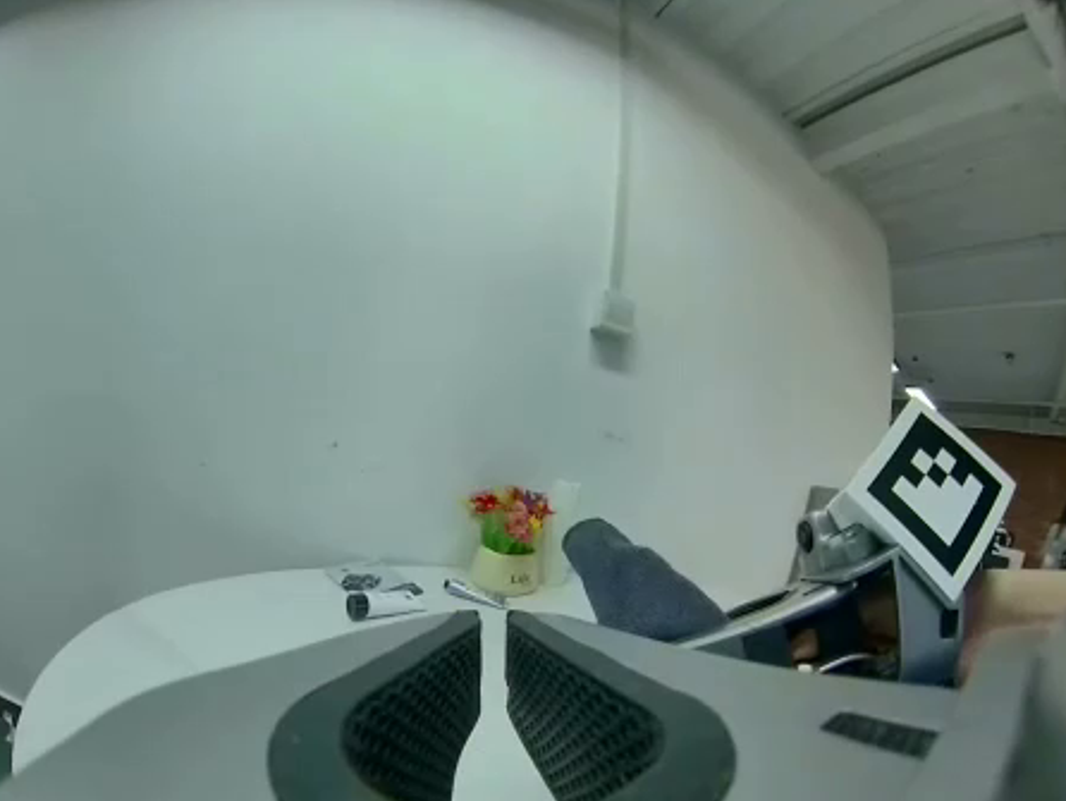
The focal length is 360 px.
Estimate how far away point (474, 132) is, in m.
0.658
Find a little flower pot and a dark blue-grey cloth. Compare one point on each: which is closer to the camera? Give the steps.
Little flower pot: at (503, 575), depth ≈ 62.0 cm
Dark blue-grey cloth: at (636, 591), depth ≈ 17.7 cm
Comparison: 17.7 < 62.0
Closer: dark blue-grey cloth
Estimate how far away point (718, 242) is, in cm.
86.6
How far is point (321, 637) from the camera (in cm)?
40.9
